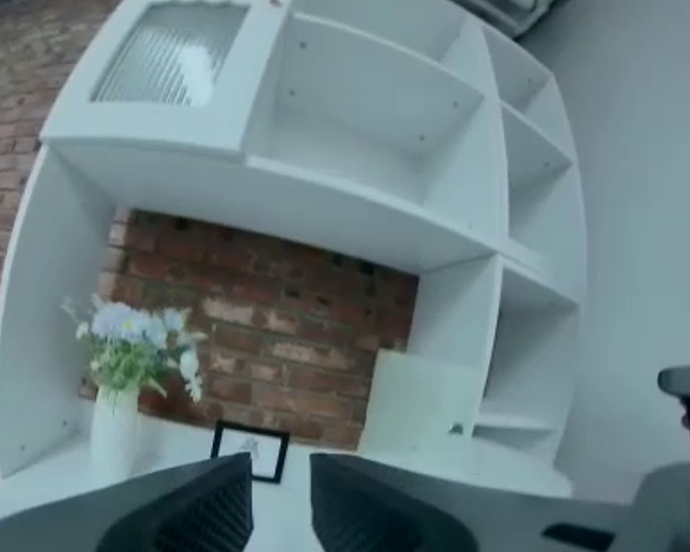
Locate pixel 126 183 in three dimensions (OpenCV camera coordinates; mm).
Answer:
(-361, -176, 362)

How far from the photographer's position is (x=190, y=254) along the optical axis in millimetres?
557

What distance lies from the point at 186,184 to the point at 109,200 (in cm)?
23.0

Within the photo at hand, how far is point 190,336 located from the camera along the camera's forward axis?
0.361 m

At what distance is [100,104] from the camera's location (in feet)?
0.813

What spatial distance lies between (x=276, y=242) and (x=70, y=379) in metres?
0.544

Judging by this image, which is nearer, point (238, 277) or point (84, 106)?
point (84, 106)

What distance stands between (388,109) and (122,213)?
2.196 ft

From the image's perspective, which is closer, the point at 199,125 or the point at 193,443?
the point at 199,125

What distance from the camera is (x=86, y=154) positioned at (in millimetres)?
271

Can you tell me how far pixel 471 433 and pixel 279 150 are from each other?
2.152 ft

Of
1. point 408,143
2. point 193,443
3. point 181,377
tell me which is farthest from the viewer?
point 408,143

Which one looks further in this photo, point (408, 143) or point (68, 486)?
point (408, 143)

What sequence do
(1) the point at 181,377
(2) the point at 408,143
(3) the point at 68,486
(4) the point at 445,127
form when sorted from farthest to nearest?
(2) the point at 408,143
(4) the point at 445,127
(1) the point at 181,377
(3) the point at 68,486

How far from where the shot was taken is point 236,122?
0.299 m

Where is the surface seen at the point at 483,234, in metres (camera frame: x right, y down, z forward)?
(0.219, -0.067, 0.426)

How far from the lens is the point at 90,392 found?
1.284 ft

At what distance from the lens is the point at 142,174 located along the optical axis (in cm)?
33.7

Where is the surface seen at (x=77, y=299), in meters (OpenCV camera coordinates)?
(-0.487, 0.026, 0.347)

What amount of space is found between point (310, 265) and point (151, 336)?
417 mm

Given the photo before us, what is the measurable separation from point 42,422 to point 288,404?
20.50 inches

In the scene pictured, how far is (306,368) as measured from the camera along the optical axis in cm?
61.1

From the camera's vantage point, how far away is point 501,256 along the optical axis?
0.435 meters
